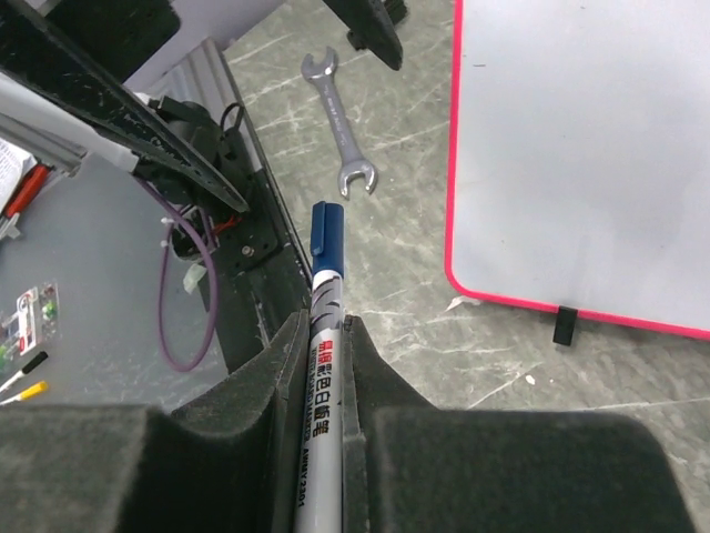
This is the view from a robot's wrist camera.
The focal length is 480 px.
is the camera less than 45 centimeters away from the spot at [709, 91]
Reply YES or NO. YES
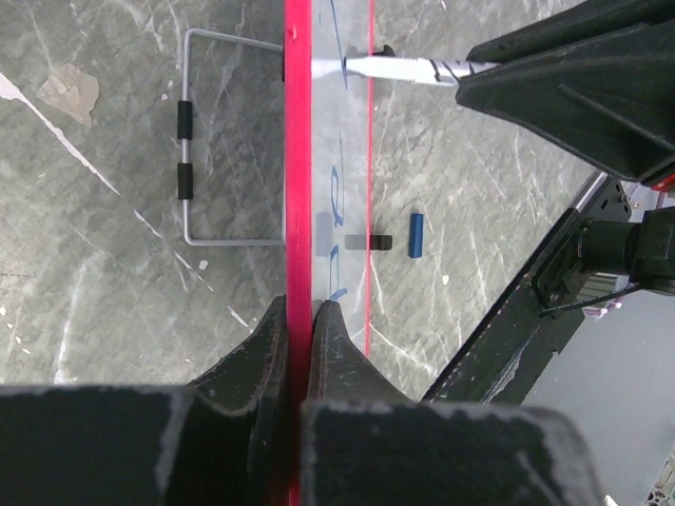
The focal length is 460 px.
is the camera less than 10 centimeters away from the spot at [88, 210]
Reply YES or NO. NO
